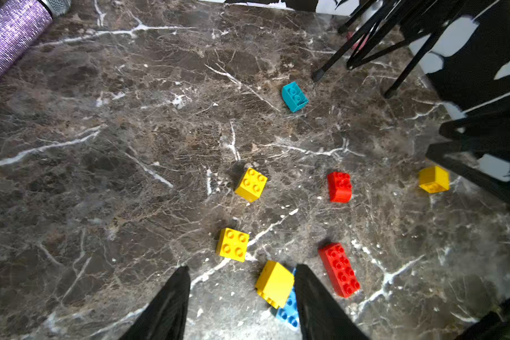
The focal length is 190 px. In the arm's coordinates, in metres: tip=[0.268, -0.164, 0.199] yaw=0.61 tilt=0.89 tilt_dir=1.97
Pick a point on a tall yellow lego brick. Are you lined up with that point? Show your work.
Tall yellow lego brick: at (275, 281)
Where the gripper would land if lowered vertically: (206, 257)
Offset right in the picture ≈ 0.086 m
Offset up in the picture ≈ -0.026 m
Picture right, in the arm's axes = (cos(yaw), sin(yaw)) = (cos(0.61), sin(0.61)) = (0.820, 0.573)
Picture up, in the arm's axes = (-sin(yaw), cos(yaw)) = (-0.573, 0.820)
Move = offset right × picture right + offset up × picture up = 0.086 × (0.820, 0.573) + (-0.026) × (-0.573, 0.820) = (0.085, 0.028) m
Goal = tip + move = (0.268, -0.164) + (0.085, 0.028) = (0.353, -0.136) m
Distance to move = √(0.085² + 0.028²) = 0.089 m
Lined up (within 0.02 m)? 0.089 ≥ 0.02, so no
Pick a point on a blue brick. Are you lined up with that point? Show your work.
Blue brick: at (294, 97)
Where the gripper would land if lowered vertically: (206, 257)
Offset right in the picture ≈ 0.152 m
Offset up in the picture ≈ 0.267 m
Picture right, in the arm's axes = (cos(yaw), sin(yaw)) = (cos(0.61), sin(0.61)) = (0.820, 0.573)
Picture up, in the arm's axes = (-sin(yaw), cos(yaw)) = (-0.573, 0.820)
Move = offset right × picture right + offset up × picture up = 0.152 × (0.820, 0.573) + 0.267 × (-0.573, 0.820) = (-0.028, 0.306) m
Goal = tip + move = (0.268, -0.164) + (-0.028, 0.306) = (0.240, 0.142) m
Distance to move = √((-0.028)² + 0.306²) = 0.307 m
Lined up (within 0.02 m)? 0.307 ≥ 0.02, so no
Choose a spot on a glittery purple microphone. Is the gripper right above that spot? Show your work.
Glittery purple microphone: at (16, 39)
Where the gripper would land if lowered vertically: (206, 257)
Offset right in the picture ≈ -0.283 m
Offset up in the picture ≈ 0.266 m
Picture right, in the arm's axes = (cos(yaw), sin(yaw)) = (cos(0.61), sin(0.61)) = (0.820, 0.573)
Picture up, in the arm's axes = (-sin(yaw), cos(yaw)) = (-0.573, 0.820)
Move = offset right × picture right + offset up × picture up = -0.283 × (0.820, 0.573) + 0.266 × (-0.573, 0.820) = (-0.384, 0.056) m
Goal = tip + move = (0.268, -0.164) + (-0.384, 0.056) = (-0.116, -0.108) m
Distance to move = √((-0.384)² + 0.056²) = 0.388 m
Lined up (within 0.02 m)? 0.388 ≥ 0.02, so no
